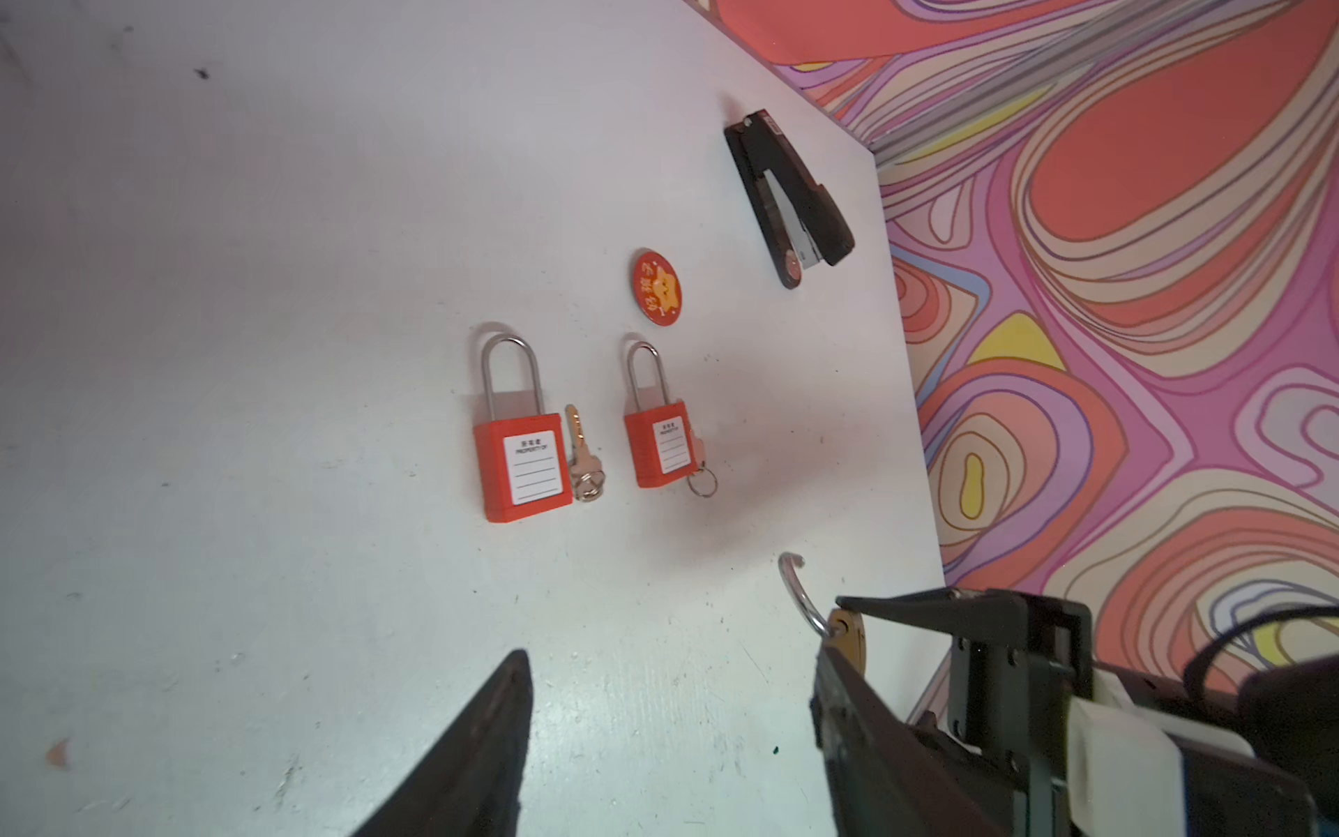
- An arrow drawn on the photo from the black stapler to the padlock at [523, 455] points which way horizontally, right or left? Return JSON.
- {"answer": "left"}
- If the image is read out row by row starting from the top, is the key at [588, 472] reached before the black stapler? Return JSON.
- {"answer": "no"}
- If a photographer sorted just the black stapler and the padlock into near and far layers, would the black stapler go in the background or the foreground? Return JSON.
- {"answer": "the background"}
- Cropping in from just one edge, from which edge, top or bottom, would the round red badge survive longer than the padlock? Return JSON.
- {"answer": "bottom"}
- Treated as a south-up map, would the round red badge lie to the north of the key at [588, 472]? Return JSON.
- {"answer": "no"}
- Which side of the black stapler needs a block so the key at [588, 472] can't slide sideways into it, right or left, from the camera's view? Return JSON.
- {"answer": "left"}
